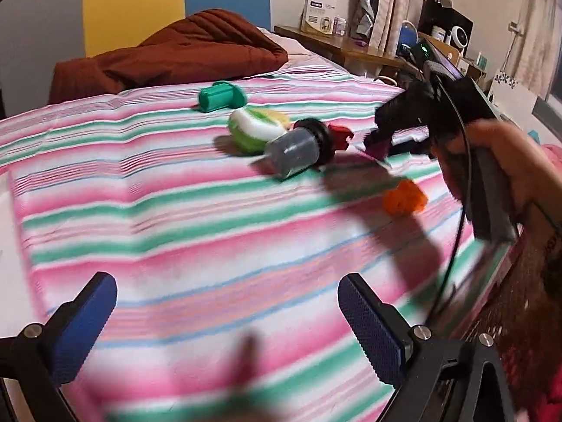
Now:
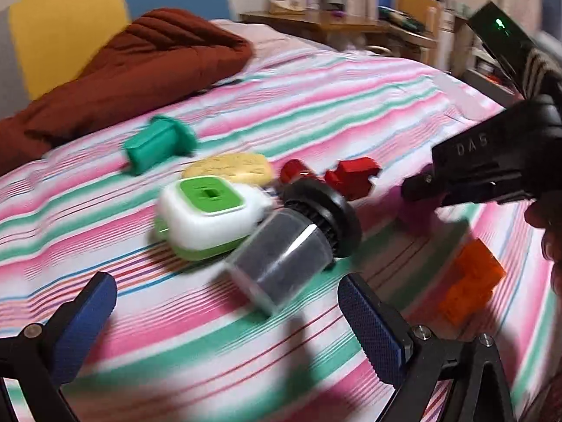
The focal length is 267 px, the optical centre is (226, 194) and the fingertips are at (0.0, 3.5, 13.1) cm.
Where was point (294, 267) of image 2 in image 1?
[302, 150]
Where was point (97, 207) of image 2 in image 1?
[175, 122]
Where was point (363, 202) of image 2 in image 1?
[342, 153]
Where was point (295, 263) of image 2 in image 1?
[302, 149]
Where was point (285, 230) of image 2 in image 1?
[298, 136]
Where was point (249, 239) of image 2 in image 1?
[279, 138]
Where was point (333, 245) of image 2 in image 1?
[320, 152]
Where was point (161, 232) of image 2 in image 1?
[232, 128]
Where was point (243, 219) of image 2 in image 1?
[276, 130]
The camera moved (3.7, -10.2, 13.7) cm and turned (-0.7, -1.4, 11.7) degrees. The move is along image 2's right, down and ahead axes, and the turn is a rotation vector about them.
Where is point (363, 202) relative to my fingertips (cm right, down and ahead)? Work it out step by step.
In image 1: (342, 153)
Lens distortion: too large to triangulate
Depth ~ 20.1 cm
Right of the camera ~ 11.4 cm
Down from the camera ~ 0.6 cm
Offset = (right, down, depth) - fingertips = (11.4, 0.6, 20.1) - (0.0, 3.5, 13.1) = (11.4, -2.9, 7.0) cm
Would closing now pinch that exact spot? no
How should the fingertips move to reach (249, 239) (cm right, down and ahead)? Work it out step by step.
In image 1: (279, 138)
Lens distortion: small
With the camera's turn undone = (279, 138) rotated by (0.7, 1.4, -11.7) degrees = (273, 124)
Disparity in y = 124 - 239 = -115 px
Pixels from centre = 124 - 194 = -70 px
Depth = (focal length * move down - pixels from centre * move ahead) / disparity = (267 * (-10.2) - (-70) * 13.7) / (-115) = (-2723.4 - (-959)) / (-115) = -1764.4 / (-115) = 15.3 cm
Right of the camera = (x - centre x) * depth / focal length = (249 - 226) * 15.3 / 267 = 1.3 cm
Down from the camera = (y - centre y) * depth / focal length = (239 - 194) * 15.3 / 267 = 2.6 cm
Offset = (right, down, depth) - fingertips = (1.3, 2.6, 15.3) - (0.0, 3.5, 13.1) = (1.3, -0.9, 2.2) cm
Would closing now pinch that exact spot? no
